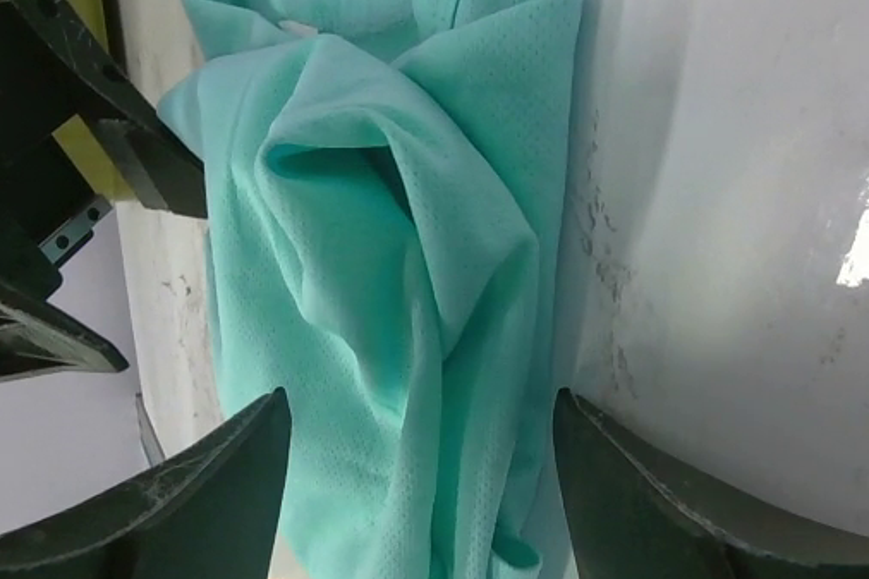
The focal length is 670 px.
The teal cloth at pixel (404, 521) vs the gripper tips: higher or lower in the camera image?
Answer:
lower
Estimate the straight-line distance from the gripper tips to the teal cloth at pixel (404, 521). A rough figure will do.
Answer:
roughly 1 inch
